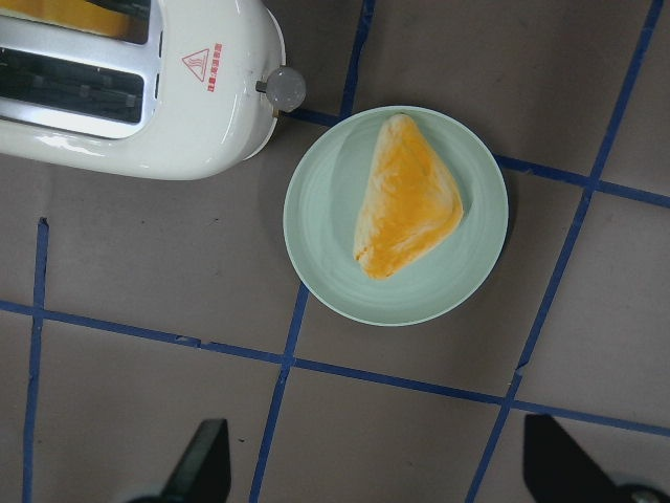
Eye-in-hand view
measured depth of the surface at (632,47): 41.7 centimeters
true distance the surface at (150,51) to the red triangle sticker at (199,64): 2.9 centimeters
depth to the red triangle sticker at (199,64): 26.2 centimeters
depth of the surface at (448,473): 53.9 centimeters
